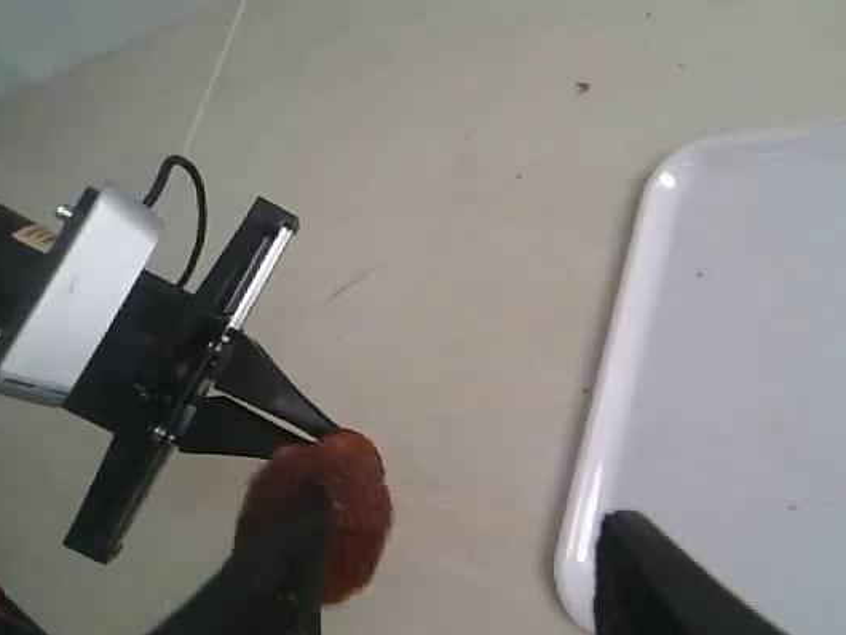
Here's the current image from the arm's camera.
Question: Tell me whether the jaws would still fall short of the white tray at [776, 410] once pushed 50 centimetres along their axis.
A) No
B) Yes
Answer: A)

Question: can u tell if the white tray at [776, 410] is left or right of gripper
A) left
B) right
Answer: B)

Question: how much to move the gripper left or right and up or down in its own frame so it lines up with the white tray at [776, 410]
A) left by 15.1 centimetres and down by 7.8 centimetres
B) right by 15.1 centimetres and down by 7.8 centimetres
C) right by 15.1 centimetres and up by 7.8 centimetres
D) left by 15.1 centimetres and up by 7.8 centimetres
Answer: B)

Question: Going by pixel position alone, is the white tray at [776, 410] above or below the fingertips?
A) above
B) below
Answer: A)

